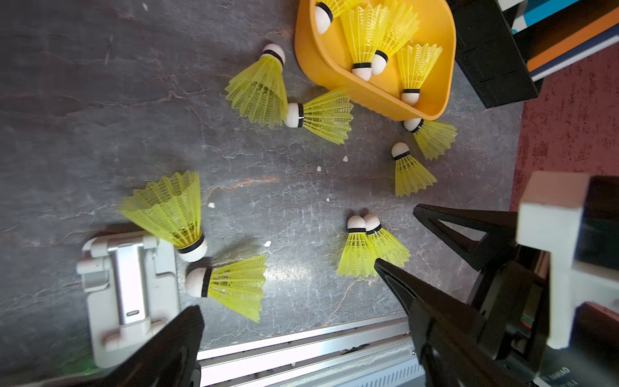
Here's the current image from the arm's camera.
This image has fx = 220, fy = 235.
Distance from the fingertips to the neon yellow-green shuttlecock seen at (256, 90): 23.0 centimetres.
